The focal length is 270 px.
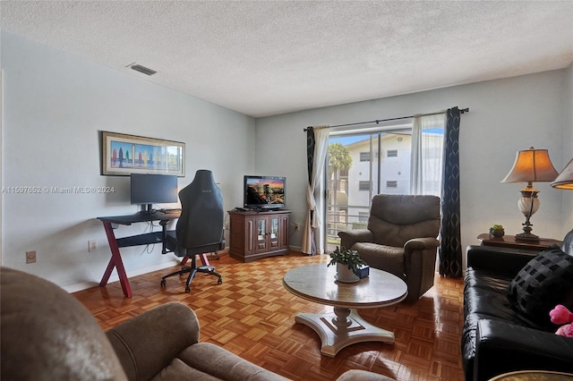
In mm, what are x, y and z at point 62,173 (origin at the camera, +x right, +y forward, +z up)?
(-2190, 2664, 162)

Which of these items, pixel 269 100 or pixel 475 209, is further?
pixel 269 100

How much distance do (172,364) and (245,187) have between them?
324 centimetres

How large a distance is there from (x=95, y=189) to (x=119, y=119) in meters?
0.83

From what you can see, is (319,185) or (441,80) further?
(319,185)

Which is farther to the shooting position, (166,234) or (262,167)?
(262,167)

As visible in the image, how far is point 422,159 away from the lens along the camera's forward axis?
11.6ft

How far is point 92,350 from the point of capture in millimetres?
458

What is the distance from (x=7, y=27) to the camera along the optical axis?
88.2 inches

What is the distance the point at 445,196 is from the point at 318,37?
240cm

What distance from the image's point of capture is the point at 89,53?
8.73 ft

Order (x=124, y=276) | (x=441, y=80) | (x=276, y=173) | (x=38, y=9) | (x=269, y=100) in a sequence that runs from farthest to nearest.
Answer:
(x=276, y=173) > (x=269, y=100) > (x=441, y=80) > (x=124, y=276) > (x=38, y=9)

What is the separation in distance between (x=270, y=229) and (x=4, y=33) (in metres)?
3.45

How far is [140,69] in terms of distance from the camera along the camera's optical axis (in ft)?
9.82

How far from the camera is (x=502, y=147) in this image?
3139 millimetres

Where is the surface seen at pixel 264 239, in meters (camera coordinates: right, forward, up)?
(-0.33, 4.12, -0.74)

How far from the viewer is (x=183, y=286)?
289 centimetres

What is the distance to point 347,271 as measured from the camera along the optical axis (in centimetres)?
188

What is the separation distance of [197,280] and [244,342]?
1.42 meters

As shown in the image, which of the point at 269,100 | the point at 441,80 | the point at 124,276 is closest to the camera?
the point at 124,276

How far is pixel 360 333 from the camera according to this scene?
186 cm

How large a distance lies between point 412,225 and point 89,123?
3.62m

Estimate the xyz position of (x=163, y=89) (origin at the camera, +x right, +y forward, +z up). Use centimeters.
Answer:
(-160, 354, 131)
